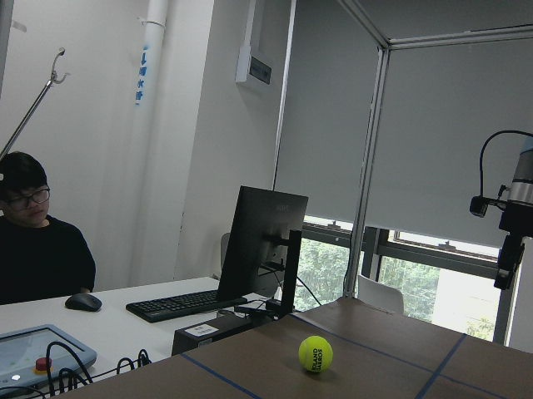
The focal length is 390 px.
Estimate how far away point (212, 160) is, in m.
2.575
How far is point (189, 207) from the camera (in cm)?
244.2
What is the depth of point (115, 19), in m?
2.551
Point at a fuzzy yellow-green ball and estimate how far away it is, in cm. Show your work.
Pixel: (315, 352)
Edges: (315, 336), (315, 371)
Size in the image = 371 - 336 = 35 px
True size: about 6.7 cm
Depth = focal length * true size / size in the image = 390 * 6.7 / 35 = 74.7 cm
